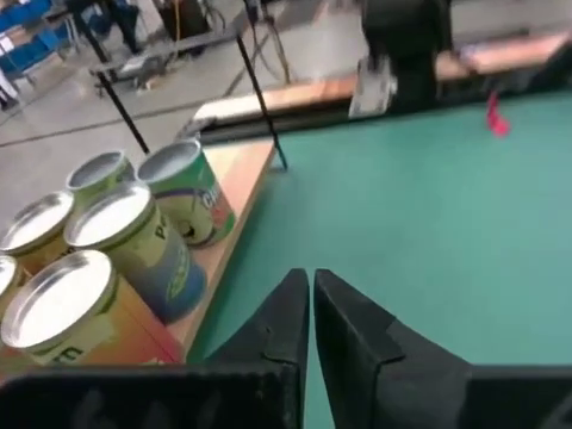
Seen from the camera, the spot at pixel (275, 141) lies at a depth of 19.3 in.
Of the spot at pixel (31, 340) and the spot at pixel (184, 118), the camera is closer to the spot at pixel (31, 340).
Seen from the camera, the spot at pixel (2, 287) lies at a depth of 9.4 in.
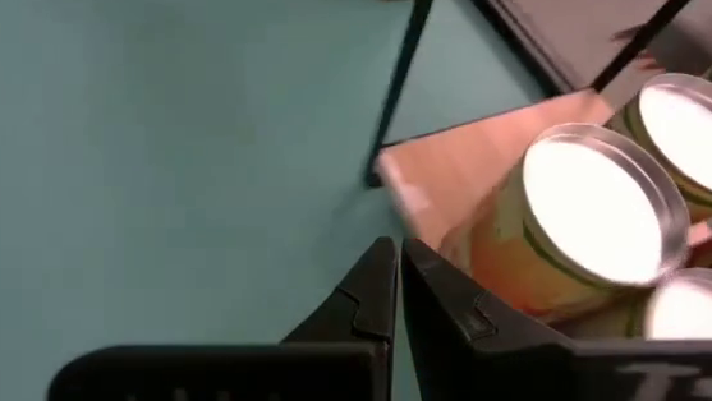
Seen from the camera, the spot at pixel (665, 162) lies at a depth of 6.8 in.
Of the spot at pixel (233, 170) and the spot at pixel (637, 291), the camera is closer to the spot at pixel (637, 291).
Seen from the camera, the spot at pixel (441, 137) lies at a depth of 11.0 in.
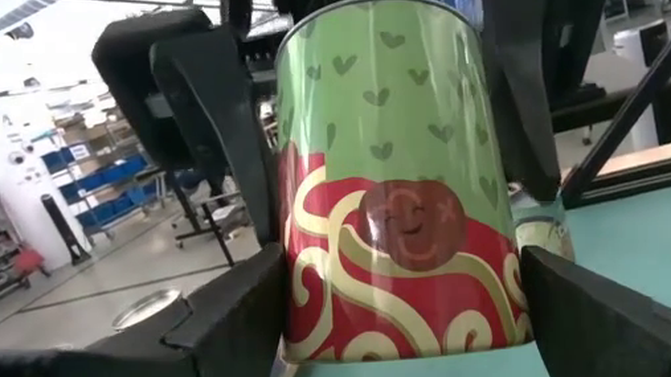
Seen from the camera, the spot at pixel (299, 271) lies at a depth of 3.7 in.
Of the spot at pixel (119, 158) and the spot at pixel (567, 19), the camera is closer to the spot at pixel (567, 19).
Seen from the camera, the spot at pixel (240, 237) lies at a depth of 154.5 in.
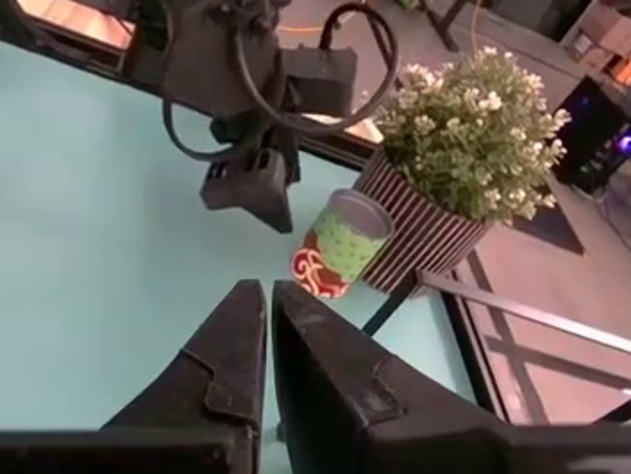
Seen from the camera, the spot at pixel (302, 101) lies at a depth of 16.2 in.
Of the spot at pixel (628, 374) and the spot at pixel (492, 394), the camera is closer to the spot at pixel (492, 394).
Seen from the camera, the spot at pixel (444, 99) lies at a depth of 20.3 in.
